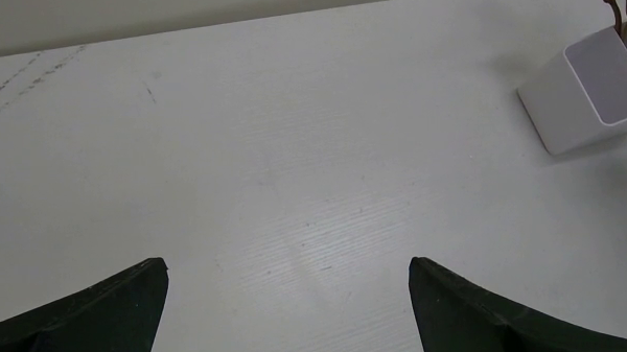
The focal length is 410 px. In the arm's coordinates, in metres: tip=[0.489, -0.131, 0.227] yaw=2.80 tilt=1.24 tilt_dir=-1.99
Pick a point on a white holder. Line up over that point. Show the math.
White holder: pixel (577, 100)
Where the gripper would land: (244, 323)
Offset right in the picture ≈ 0.322 m
Offset up in the picture ≈ 0.214 m
Picture right, in the arm's axes = (cos(yaw), sin(yaw)) = (cos(2.80), sin(2.80)) = (-0.942, 0.335)
Picture up, in the arm's axes = (-sin(yaw), cos(yaw)) = (-0.335, -0.942)
Move = offset right × picture right + offset up × picture up = 0.322 × (-0.942, 0.335) + 0.214 × (-0.335, -0.942) = (-0.375, -0.094) m
New position = tip + move = (0.489, -0.131) + (-0.375, -0.094) = (0.114, -0.225) m
Distance to move = √((-0.375)² + (-0.094)²) = 0.387 m
Lined up already (within 0.02 m)? 0.387 ≥ 0.02, so no
